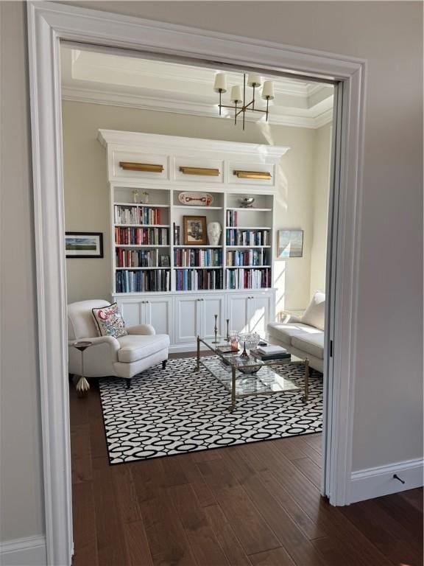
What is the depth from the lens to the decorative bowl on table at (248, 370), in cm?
399.3
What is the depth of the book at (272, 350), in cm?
412.1
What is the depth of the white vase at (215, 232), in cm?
580.1
